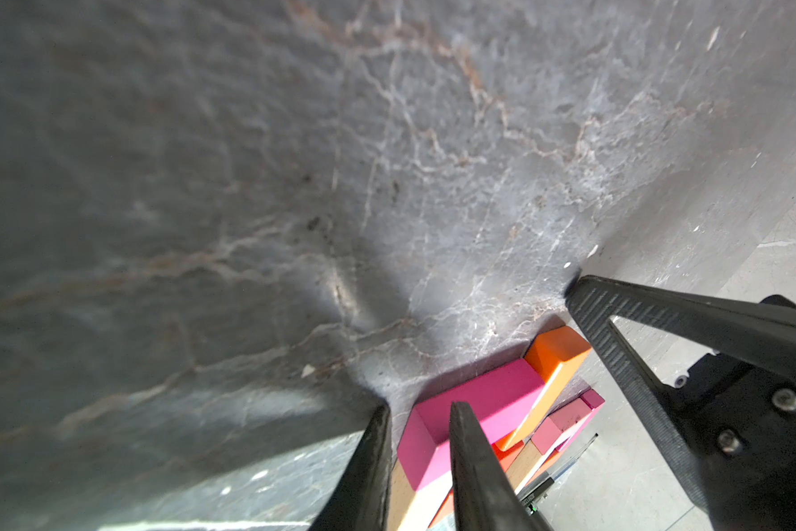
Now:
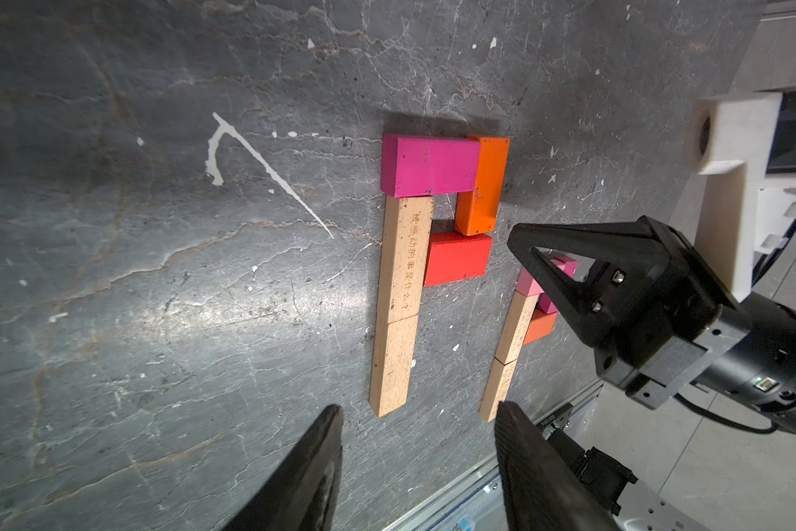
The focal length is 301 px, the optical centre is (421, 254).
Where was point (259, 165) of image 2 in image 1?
[197, 530]
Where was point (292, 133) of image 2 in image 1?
[259, 475]
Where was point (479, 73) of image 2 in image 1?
[562, 289]
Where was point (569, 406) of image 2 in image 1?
[549, 482]
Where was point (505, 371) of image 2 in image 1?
hidden
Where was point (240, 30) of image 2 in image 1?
[158, 416]
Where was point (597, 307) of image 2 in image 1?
moved
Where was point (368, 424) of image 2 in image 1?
out of view
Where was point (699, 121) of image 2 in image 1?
moved
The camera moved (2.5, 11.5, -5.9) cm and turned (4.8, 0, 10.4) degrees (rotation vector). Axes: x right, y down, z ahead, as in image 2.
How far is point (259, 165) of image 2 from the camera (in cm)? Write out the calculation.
Same point in image 1: (197, 530)
Lens distortion: small, but non-square pixels can throw off triangulation
Depth ≈ 12.7 cm
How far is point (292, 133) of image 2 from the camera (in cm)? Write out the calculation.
Same point in image 1: (259, 475)
Lens distortion: small, but non-square pixels can throw off triangulation
Depth ≈ 13.1 cm
